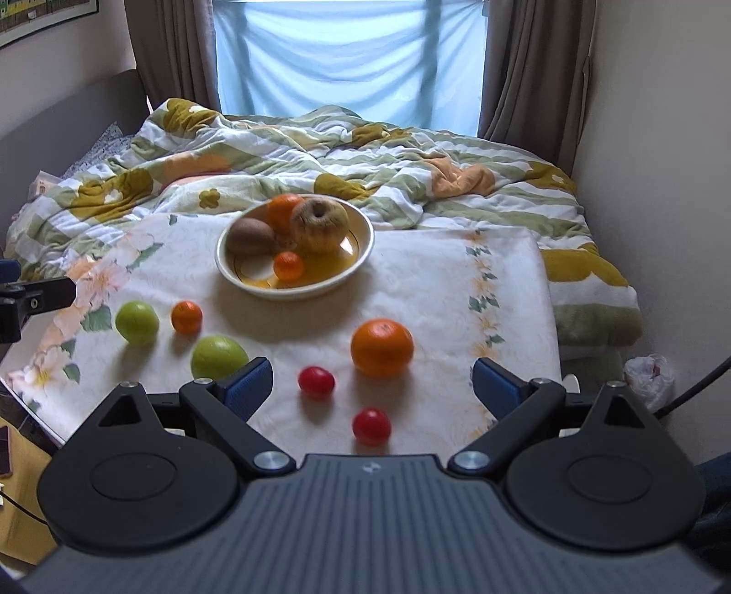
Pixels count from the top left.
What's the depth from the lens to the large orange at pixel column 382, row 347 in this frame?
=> The depth at the large orange at pixel column 382, row 347 is 287mm.
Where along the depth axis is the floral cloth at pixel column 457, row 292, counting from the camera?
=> Seen from the camera, the floral cloth at pixel column 457, row 292 lies at a depth of 387mm.
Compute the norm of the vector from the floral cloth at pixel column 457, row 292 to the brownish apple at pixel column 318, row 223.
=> The direct distance between the floral cloth at pixel column 457, row 292 and the brownish apple at pixel column 318, row 223 works out to 177mm.
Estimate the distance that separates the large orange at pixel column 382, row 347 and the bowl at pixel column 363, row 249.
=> The estimated distance from the bowl at pixel column 363, row 249 to the large orange at pixel column 382, row 347 is 157mm.
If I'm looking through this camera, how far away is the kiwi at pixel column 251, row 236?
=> The distance from the camera to the kiwi at pixel column 251, row 236 is 397mm.
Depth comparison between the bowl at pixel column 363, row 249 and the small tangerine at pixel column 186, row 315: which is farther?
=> Seen from the camera, of the bowl at pixel column 363, row 249 and the small tangerine at pixel column 186, row 315 the further one is the bowl.
